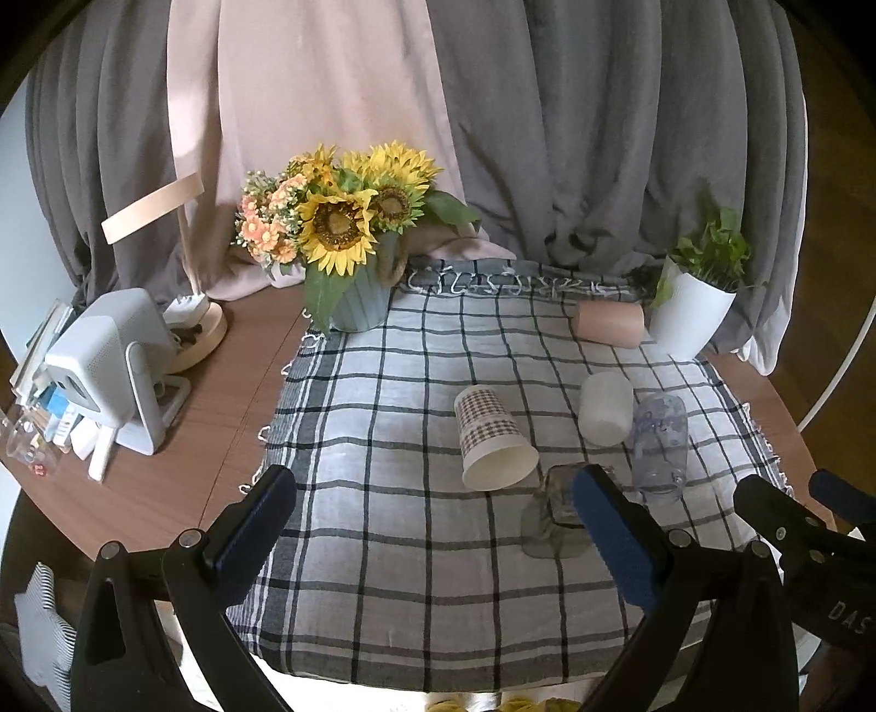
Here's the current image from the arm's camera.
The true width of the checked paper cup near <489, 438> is 6.0 cm.
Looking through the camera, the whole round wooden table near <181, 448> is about 34.4 cm away.
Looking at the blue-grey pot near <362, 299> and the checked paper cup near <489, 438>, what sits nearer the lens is the checked paper cup.
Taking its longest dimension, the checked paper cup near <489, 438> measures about 10.2 cm.
